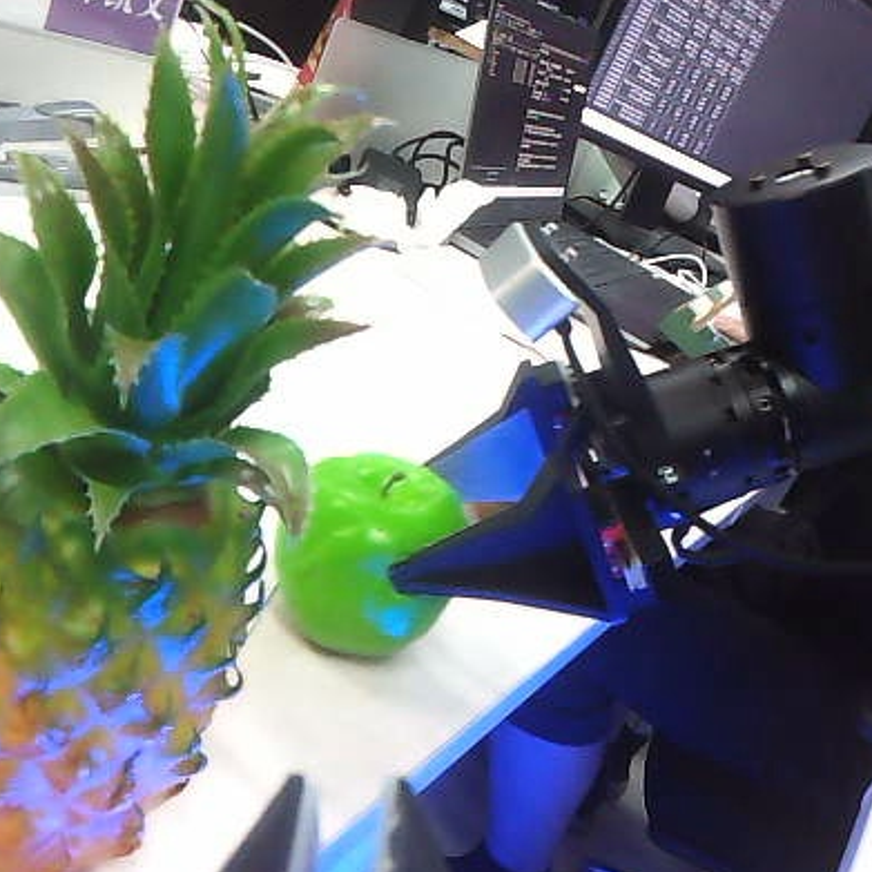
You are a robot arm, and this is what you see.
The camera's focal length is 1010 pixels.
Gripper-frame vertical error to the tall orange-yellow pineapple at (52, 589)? down: 2.4 inches
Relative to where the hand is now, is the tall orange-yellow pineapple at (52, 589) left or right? left
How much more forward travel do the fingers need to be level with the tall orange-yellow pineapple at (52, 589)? 3.9 inches
